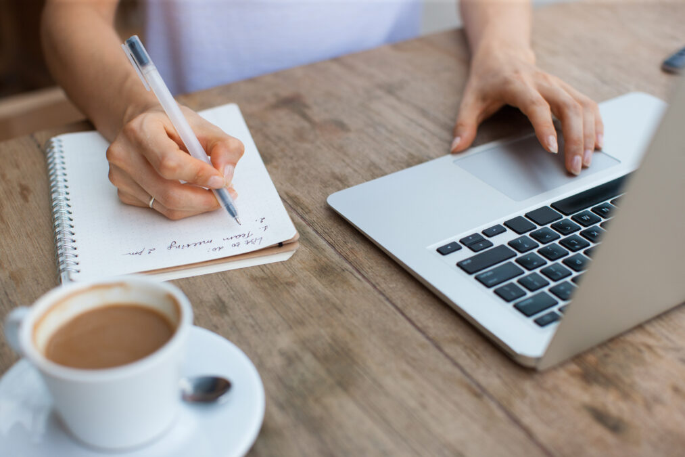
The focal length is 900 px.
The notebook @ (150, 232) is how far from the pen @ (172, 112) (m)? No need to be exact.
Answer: 0.07 m.
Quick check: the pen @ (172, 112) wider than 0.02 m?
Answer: Nope.
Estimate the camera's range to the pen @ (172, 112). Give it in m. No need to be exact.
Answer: 0.55 m.
